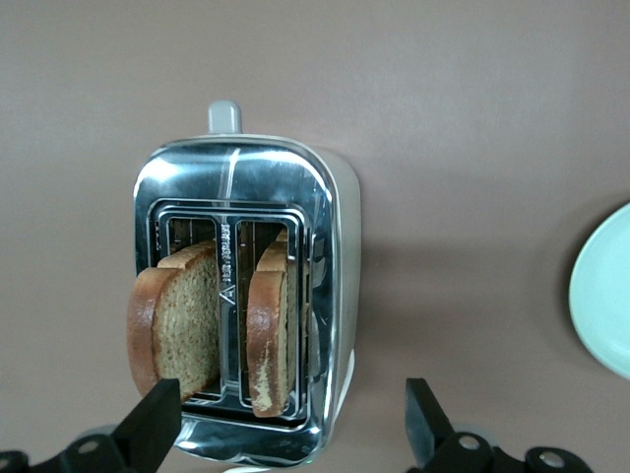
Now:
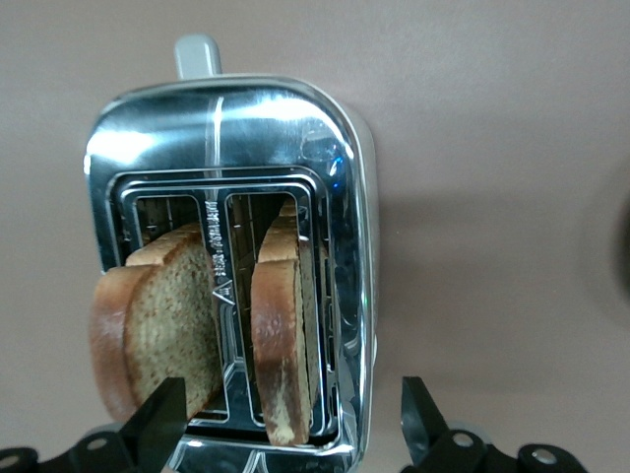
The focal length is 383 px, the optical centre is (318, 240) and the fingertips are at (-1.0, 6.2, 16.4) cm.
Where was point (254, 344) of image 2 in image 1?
[247, 329]
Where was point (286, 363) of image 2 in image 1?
[269, 343]
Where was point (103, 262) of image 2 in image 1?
[137, 265]
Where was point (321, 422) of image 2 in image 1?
[294, 407]
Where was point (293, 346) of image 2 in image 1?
[276, 331]
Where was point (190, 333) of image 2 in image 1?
[198, 326]
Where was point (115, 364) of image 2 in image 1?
[144, 337]
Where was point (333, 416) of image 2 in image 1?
[304, 403]
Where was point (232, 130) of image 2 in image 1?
[246, 174]
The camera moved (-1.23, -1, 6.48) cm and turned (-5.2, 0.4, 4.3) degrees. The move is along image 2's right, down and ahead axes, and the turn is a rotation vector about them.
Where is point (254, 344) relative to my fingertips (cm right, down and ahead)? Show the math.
In image 1: (247, 329)
Lens distortion: small
With the camera's turn undone = (247, 329) rotated by (5.2, -0.4, -4.3) degrees = (251, 298)
Disparity in y = 298 − 344 = -46 px
Pixels from centre = 298 − 240 = 58 px
Depth = (focal length × move down − pixels from centre × move ahead) ÷ disparity = (383 × (-1) − 58 × 6.48) ÷ (-46) = (-383 − 375.84) ÷ (-46) = -758.84 ÷ (-46) = 16.5 cm
Right of the camera = (x − centre x) × depth ÷ focal length = (254 − 318) × 16.5 ÷ 383 = -2.8 cm
Down from the camera = (y − centre y) × depth ÷ focal length = (344 − 240) × 16.5 ÷ 383 = 4.5 cm
From the fingertips = (right, down, depth) − fingertips = (-2.8, 4.5, 16.5) − (-1.0, 6.2, 16.4) = (-1.8, -1.7, 0.1) cm
Would the fingertips close on that exact spot? maybe
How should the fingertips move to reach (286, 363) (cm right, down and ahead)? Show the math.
In image 1: (269, 343)
Lens distortion: small
With the camera's turn undone = (269, 343) rotated by (5.2, -0.4, -4.3) degrees = (274, 310)
Disparity in y = 310 − 363 = -53 px
Pixels from centre = 310 − 240 = 70 px
Depth = (focal length × move down − pixels from centre × move ahead) ÷ disparity = (383 × (-1) − 70 × 6.48) ÷ (-53) = (-383 − 453.6) ÷ (-53) = -836.6 ÷ (-53) = 15.8 cm
Right of the camera = (x − centre x) × depth ÷ focal length = (286 − 318) × 15.8 ÷ 383 = -1.3 cm
Down from the camera = (y − centre y) × depth ÷ focal length = (363 − 240) × 15.8 ÷ 383 = 5.1 cm
From the fingertips = (right, down, depth) − fingertips = (-1.3, 5.1, 15.8) − (-1.0, 6.2, 16.4) = (-0.3, -1.1, -0.6) cm
Would the fingertips close on that exact spot? maybe
